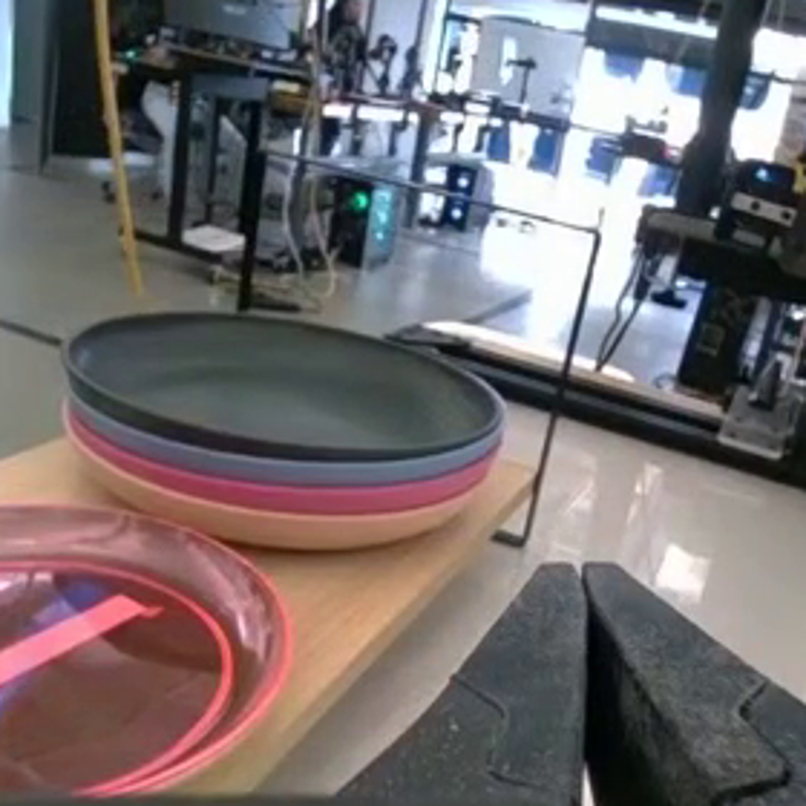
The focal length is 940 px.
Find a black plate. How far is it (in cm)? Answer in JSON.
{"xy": [260, 387], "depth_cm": 51.0}
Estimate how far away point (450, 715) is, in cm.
6.9
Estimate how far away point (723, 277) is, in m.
1.063
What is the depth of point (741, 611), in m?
0.520
